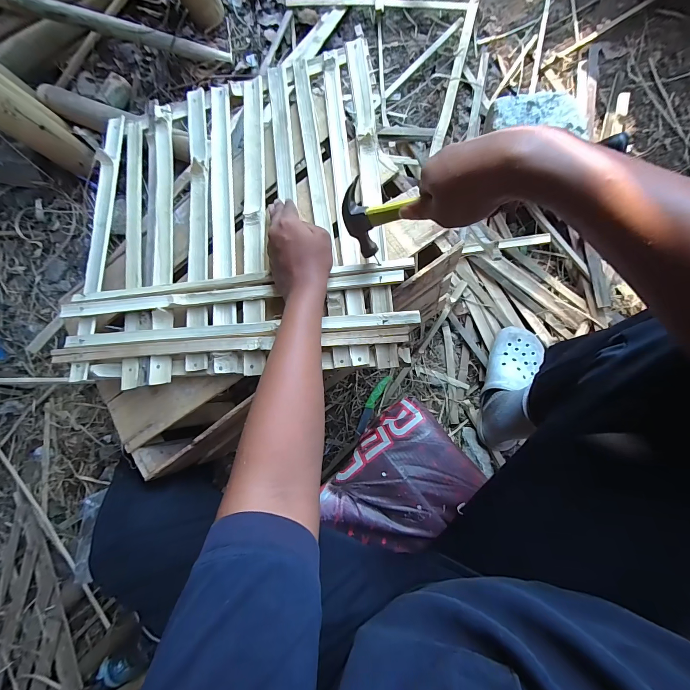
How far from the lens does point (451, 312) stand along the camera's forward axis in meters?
0.789

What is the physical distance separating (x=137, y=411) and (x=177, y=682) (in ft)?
1.370

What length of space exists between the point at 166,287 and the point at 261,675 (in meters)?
0.473

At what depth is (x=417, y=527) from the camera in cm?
50.7

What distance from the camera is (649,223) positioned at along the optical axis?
0.663 feet

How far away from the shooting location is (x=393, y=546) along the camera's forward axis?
508 millimetres

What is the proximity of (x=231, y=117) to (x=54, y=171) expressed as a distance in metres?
0.717

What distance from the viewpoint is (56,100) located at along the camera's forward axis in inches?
34.95

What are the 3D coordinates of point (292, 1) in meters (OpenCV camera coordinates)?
(-0.147, -0.954, 0.899)

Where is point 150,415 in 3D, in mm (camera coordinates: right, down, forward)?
(-307, 112, 510)

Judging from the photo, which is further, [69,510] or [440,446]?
[69,510]

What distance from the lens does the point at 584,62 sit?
30.61 inches

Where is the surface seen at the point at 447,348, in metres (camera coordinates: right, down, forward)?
(0.253, 0.008, 0.797)

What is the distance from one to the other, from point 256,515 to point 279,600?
6.2 cm

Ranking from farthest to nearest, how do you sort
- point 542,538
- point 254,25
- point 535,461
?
point 254,25 → point 535,461 → point 542,538

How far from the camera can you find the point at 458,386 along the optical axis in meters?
0.778

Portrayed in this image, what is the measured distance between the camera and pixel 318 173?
19.56 inches

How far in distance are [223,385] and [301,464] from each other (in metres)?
0.256

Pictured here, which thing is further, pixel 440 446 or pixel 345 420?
pixel 345 420

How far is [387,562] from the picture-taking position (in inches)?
17.18

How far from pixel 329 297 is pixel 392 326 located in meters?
0.098

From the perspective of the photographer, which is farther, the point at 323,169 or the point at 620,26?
the point at 620,26

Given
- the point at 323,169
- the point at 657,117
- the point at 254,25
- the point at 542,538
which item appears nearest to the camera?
the point at 542,538
